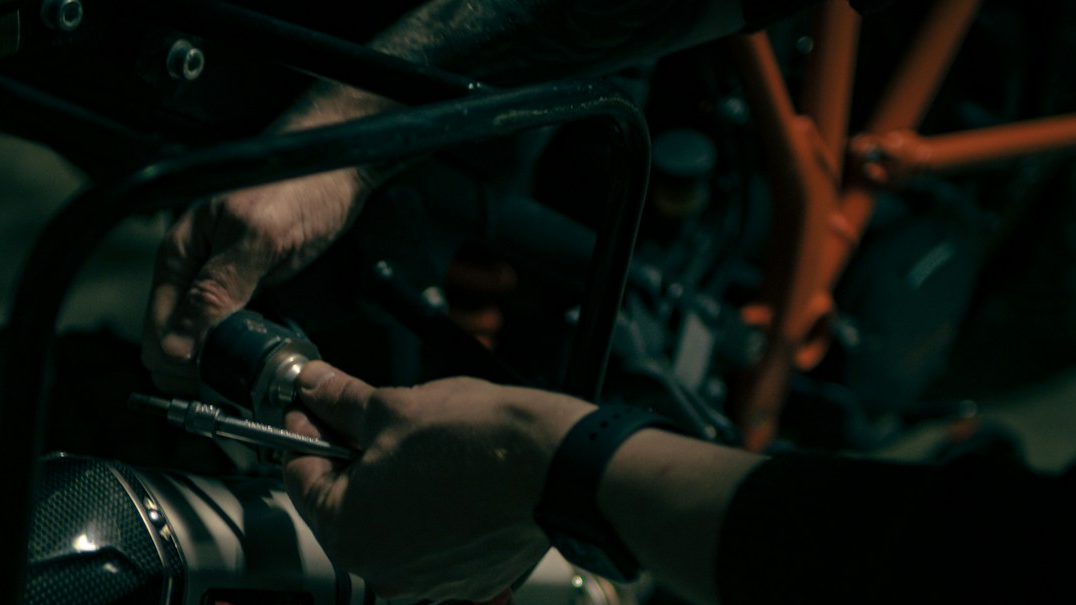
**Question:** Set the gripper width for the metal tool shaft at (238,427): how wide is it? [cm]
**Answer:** 1 cm.

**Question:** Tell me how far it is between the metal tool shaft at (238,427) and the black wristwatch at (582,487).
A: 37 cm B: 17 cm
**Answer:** B

